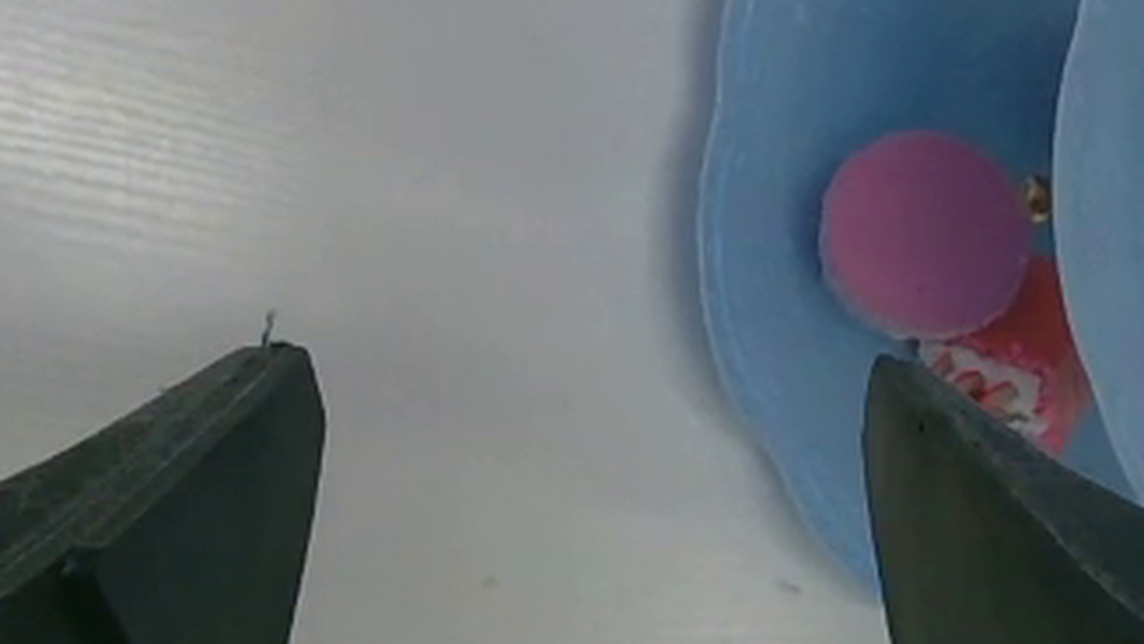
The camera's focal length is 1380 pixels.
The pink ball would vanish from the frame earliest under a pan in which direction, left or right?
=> left
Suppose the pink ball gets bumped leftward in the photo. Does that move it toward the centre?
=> yes
